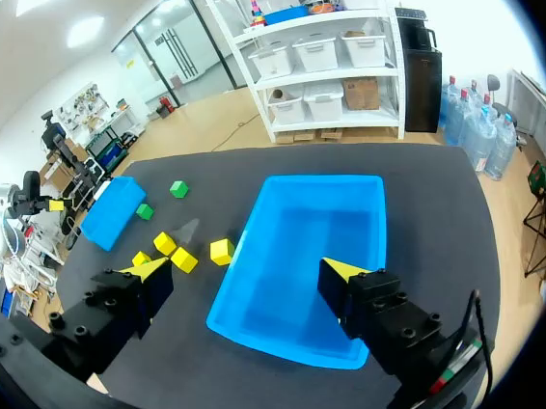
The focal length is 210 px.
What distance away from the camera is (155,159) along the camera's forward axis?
69.1 centimetres

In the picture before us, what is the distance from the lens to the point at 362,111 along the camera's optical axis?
140.7cm

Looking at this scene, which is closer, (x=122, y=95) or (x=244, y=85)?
(x=244, y=85)

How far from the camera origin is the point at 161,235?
1.199 feet

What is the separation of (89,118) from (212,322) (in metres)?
5.639

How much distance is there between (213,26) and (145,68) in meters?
2.228

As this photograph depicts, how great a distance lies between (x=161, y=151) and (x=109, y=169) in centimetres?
198.5

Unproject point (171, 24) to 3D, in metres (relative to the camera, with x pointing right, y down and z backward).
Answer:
(-1.790, -3.315, -2.281)

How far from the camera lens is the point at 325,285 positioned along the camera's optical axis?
108mm

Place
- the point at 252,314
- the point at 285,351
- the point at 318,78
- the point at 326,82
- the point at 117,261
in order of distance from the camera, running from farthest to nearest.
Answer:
the point at 326,82 → the point at 318,78 → the point at 117,261 → the point at 252,314 → the point at 285,351

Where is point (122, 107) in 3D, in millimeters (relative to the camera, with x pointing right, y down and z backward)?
(-3811, -2460, -3743)

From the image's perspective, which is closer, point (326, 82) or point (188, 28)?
point (326, 82)

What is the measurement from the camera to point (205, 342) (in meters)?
0.241

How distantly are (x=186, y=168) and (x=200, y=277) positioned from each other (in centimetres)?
35.8

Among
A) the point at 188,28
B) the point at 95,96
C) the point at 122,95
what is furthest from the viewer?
the point at 122,95

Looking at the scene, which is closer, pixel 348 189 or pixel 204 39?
pixel 348 189

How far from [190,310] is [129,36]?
5.365m

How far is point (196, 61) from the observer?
2.954 metres

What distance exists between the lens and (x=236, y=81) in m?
3.166

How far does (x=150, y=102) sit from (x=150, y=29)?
207.1cm

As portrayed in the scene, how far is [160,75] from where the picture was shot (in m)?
3.273

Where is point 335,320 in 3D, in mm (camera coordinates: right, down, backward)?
(80, 145, -217)

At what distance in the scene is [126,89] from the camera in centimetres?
363.6
